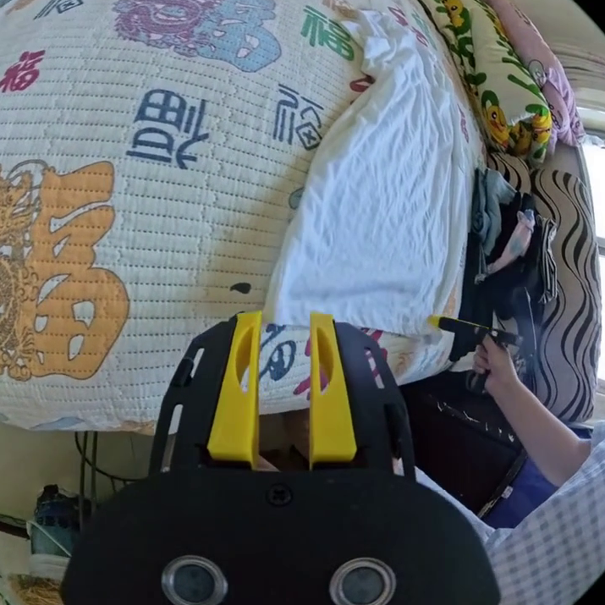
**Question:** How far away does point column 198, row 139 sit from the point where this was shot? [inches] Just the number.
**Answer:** 5.4

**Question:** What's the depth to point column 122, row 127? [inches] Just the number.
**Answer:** 4.1

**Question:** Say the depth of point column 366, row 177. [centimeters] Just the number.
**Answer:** 24.2

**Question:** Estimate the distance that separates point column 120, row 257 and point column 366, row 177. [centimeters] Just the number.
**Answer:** 25.0

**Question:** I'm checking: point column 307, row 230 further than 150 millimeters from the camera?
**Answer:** Yes.

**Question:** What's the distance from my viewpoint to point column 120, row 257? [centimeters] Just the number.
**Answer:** 12.7

